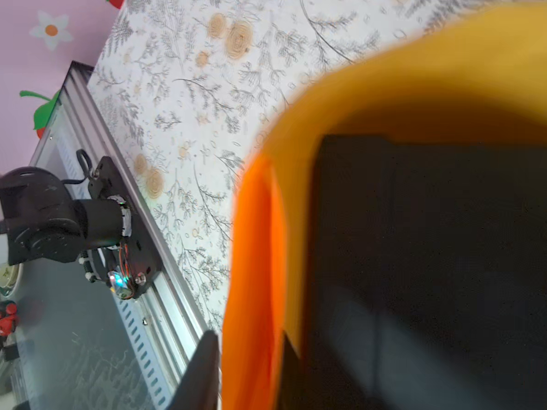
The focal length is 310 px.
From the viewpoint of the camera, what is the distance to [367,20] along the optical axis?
0.833 ft

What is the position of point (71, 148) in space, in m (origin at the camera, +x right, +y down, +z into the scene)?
(-0.367, -0.095, 0.520)

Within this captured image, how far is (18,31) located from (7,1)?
1.80 inches

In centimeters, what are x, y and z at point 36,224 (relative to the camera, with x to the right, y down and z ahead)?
(-24.4, 1.9, 29.7)

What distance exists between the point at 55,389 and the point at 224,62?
2.002ft

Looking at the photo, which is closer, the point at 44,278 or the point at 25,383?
the point at 44,278

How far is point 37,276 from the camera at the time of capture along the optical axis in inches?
23.67

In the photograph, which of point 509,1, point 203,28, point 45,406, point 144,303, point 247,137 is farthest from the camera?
point 45,406

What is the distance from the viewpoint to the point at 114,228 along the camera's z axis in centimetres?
40.0

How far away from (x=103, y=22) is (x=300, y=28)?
1.387ft

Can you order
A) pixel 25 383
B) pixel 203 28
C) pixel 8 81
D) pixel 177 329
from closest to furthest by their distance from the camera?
pixel 203 28 < pixel 177 329 < pixel 8 81 < pixel 25 383

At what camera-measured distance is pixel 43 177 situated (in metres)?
0.335

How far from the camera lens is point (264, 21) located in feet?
1.008

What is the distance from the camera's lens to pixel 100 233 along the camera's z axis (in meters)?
0.382

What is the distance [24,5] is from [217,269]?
1.577 feet

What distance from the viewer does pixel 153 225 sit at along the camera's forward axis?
409mm

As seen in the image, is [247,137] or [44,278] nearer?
[247,137]

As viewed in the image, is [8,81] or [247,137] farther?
[8,81]

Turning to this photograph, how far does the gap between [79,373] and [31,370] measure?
7.96 inches

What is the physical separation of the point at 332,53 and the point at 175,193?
0.237m

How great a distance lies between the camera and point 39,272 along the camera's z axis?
1.947ft

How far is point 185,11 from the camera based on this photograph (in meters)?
0.368

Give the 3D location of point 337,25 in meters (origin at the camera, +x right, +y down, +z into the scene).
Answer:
(0.056, -0.148, 0.267)
